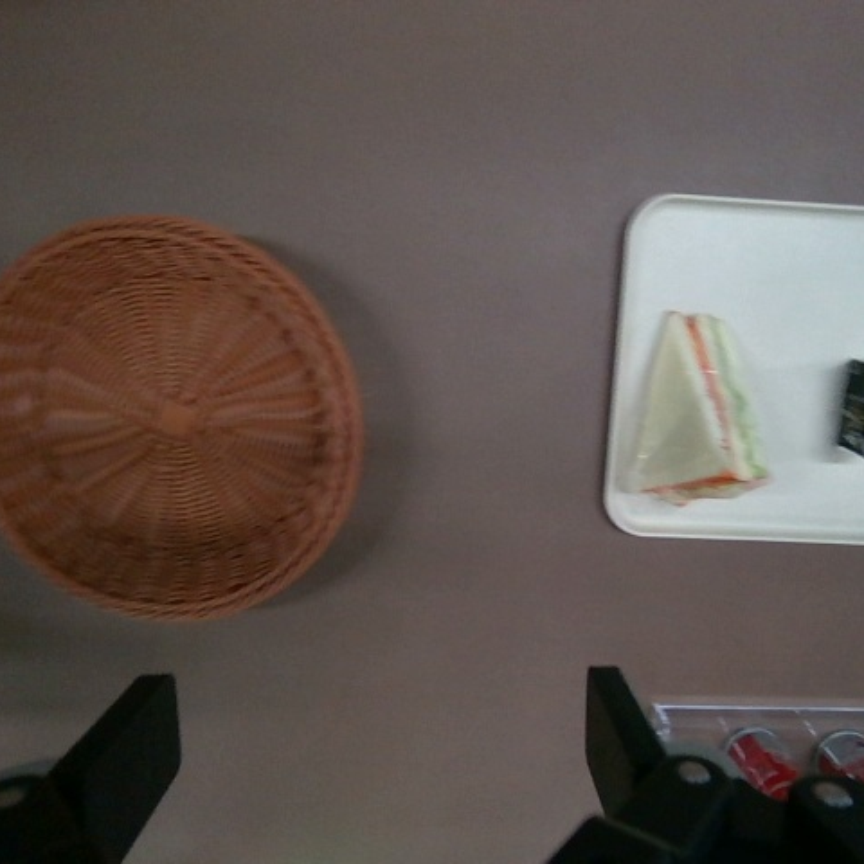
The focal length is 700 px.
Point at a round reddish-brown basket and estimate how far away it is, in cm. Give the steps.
Location: (161, 414)
Edge pixels: (11, 267), (309, 565)
Size in pixels = sqrt((309 - 11)**2 + (565 - 267)**2) = 421 px
Physical size ~ 29.5 cm
Distance = focal length * physical size / size in pixels = 700 * 29.5 / 421 = 49.0 cm
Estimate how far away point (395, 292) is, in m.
0.54
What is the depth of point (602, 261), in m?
0.54
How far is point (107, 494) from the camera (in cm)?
55.2
